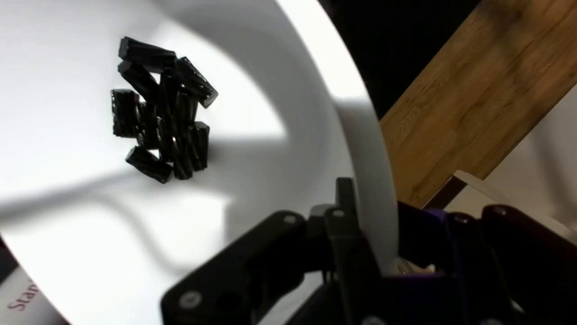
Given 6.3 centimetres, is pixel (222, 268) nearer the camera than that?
nope
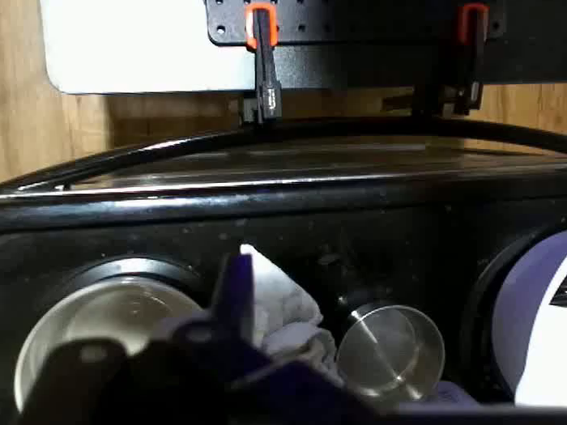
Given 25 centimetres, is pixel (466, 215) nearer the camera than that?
nope
